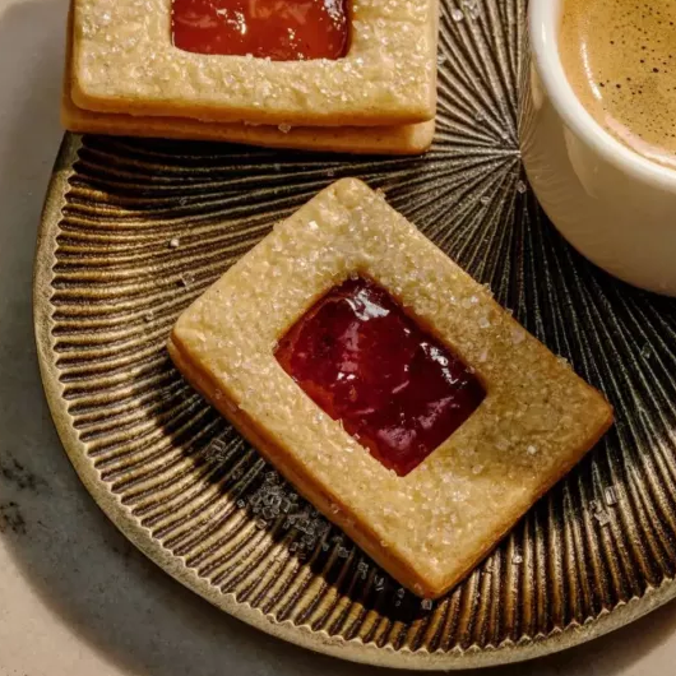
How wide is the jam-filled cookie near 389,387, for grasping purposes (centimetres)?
4.6
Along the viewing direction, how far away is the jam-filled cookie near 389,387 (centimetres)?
38.4
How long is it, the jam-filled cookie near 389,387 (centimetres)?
6.4
